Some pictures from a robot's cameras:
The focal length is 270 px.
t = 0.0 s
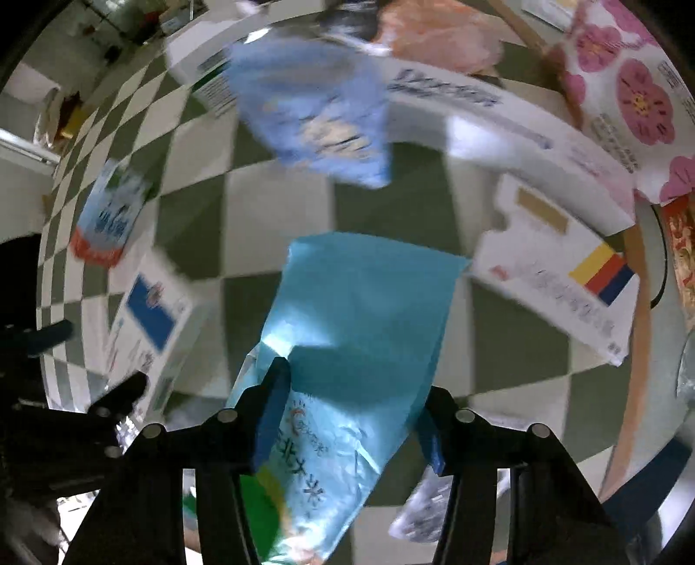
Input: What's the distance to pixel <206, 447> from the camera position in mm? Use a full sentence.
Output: In camera coordinates, pixel <206, 447> has a depth of 63 mm.
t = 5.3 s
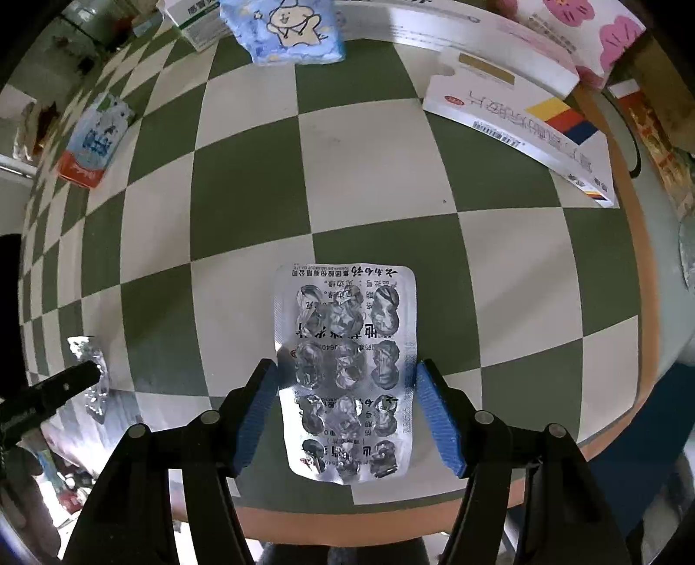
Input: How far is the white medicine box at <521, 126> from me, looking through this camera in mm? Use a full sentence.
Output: The white medicine box at <521, 126> appears at a camera distance of 113 mm.
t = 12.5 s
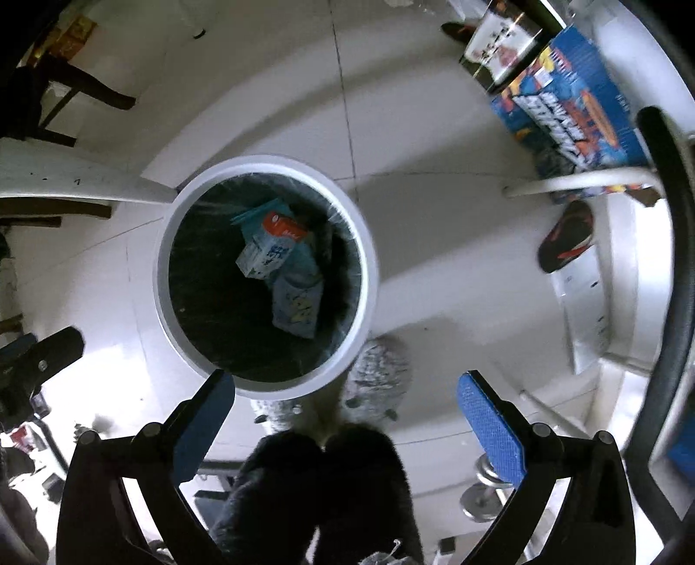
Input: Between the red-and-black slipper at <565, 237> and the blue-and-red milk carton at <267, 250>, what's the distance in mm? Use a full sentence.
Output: Measured point to point, the red-and-black slipper at <565, 237> and the blue-and-red milk carton at <267, 250> are 608 mm apart.
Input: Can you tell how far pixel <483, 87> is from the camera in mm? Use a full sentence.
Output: The depth of pixel <483, 87> is 404 mm.
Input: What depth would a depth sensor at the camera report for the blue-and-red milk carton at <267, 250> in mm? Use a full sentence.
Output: The blue-and-red milk carton at <267, 250> is at a depth of 319 mm.
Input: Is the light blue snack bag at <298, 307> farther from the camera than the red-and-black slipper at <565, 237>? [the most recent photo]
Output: no
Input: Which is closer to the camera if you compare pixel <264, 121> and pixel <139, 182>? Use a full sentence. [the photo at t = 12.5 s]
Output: Of pixel <264, 121> and pixel <139, 182>, the one in front from the camera's view is pixel <139, 182>.
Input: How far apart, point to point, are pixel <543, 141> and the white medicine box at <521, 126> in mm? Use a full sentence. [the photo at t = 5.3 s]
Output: Between pixel <543, 141> and the white medicine box at <521, 126>, the distance is 17 mm.
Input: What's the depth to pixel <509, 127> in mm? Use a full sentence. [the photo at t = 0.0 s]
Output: The photo places pixel <509, 127> at a depth of 105 mm.
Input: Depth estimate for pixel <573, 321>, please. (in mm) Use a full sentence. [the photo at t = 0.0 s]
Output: From the lens, pixel <573, 321> is about 122 mm away.
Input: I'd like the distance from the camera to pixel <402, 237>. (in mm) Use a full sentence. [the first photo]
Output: Pixel <402, 237> lies at roughly 144 mm from the camera.
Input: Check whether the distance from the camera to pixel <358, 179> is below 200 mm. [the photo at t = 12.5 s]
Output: no
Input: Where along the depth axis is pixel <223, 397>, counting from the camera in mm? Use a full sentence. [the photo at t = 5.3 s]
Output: Relative to the camera, pixel <223, 397> sits at a depth of 135 mm.
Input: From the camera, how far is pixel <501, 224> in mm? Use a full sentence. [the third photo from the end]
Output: From where the picture was taken, pixel <501, 224> is about 135 mm away.
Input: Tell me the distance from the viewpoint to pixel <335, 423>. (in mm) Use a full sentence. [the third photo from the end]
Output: In camera coordinates, pixel <335, 423> has a depth of 98 mm.
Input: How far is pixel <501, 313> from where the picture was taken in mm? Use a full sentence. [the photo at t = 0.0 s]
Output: The estimated depth of pixel <501, 313> from the camera is 133 mm.
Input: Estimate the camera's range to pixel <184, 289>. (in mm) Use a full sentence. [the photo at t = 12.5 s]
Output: The distance from the camera to pixel <184, 289> comes out to 279 mm.
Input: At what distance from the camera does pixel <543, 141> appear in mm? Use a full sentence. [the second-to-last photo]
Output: Measured from the camera, pixel <543, 141> is 111 mm away.
